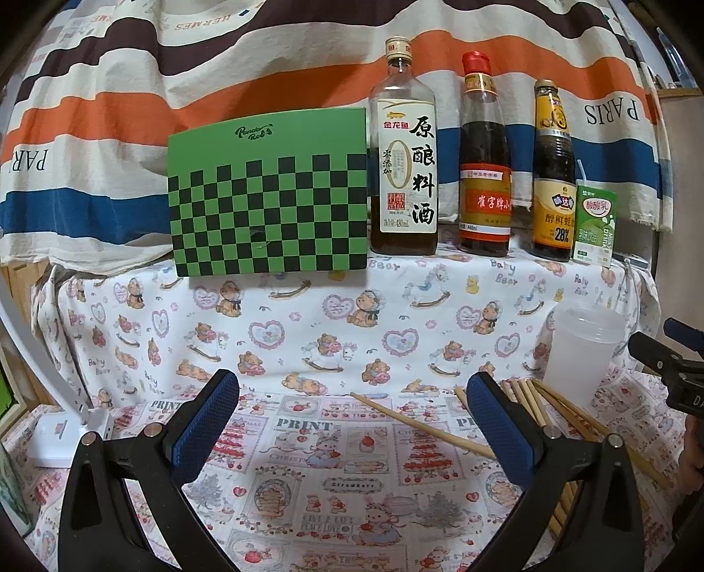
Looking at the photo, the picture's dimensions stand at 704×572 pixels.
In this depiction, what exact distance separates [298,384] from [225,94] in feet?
1.107

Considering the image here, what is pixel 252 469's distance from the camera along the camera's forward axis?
0.177 m

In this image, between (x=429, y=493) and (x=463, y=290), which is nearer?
(x=429, y=493)

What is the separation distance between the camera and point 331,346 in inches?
10.43

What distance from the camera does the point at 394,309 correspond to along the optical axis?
0.836 feet

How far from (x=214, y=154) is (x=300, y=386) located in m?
0.245

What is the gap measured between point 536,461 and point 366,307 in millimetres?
209

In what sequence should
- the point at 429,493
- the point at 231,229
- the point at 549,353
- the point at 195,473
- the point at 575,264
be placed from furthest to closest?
1. the point at 549,353
2. the point at 575,264
3. the point at 231,229
4. the point at 429,493
5. the point at 195,473

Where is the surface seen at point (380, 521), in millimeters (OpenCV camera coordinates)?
(21, 156, 135)

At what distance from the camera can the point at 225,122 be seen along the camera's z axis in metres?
0.170

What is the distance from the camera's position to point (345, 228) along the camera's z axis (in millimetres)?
207

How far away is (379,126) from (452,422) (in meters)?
0.300

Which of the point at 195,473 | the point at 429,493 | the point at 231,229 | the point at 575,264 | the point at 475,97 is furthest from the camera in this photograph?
the point at 575,264

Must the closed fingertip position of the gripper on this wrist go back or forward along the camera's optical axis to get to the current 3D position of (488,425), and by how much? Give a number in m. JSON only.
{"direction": "back", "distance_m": 0.051}

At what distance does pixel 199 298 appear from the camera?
241mm

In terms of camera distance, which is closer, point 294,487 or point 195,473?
point 195,473

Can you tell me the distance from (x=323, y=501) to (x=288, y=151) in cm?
26.3

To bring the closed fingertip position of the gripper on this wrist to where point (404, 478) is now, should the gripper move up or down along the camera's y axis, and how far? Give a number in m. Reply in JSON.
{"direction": "down", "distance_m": 0.109}

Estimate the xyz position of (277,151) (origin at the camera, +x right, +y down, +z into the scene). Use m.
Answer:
(-0.056, -0.109, 0.182)

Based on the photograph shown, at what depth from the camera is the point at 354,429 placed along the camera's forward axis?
232mm

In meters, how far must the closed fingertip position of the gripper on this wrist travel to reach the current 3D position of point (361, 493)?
0.118

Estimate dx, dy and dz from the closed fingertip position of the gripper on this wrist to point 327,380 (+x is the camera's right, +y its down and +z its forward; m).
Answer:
(-0.024, 0.058, 0.148)

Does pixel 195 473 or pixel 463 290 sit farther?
pixel 463 290

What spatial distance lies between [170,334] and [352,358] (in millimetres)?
202

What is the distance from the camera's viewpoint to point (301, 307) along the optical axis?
248 millimetres

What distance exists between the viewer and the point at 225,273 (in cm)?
21.5

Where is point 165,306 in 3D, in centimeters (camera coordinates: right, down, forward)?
(-19.8, 1.3, 24.2)
